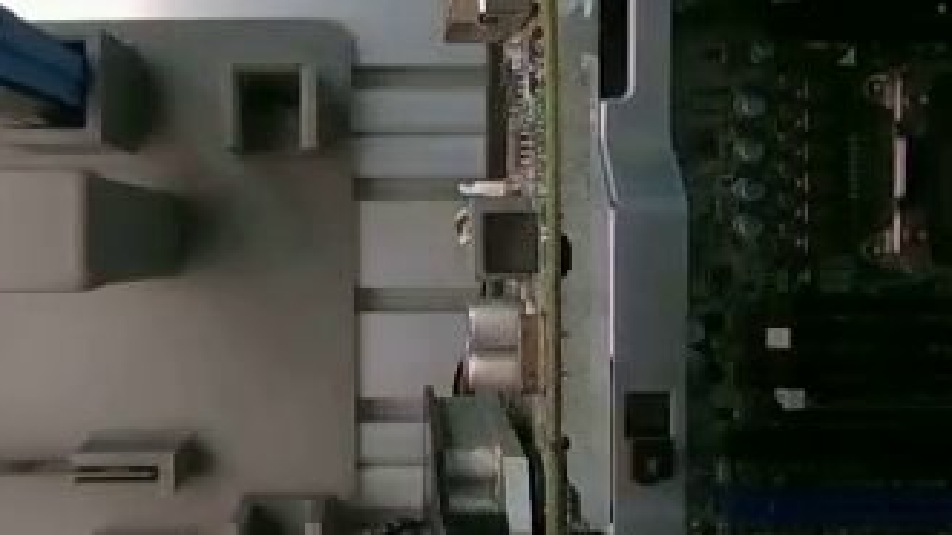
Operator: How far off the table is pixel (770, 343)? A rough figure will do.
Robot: 31 mm
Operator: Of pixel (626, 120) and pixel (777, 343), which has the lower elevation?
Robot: Pixel (777, 343)
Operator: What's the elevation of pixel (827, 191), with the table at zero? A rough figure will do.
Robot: 19 mm
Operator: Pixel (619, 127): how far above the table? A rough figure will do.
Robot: 150 mm
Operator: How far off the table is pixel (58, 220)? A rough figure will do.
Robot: 145 mm
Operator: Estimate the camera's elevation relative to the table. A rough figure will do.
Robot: 405 mm
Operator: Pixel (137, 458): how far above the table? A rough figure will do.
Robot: 28 mm
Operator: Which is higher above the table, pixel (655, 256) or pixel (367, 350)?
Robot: Pixel (655, 256)
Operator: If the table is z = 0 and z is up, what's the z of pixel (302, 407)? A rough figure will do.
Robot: 0 mm
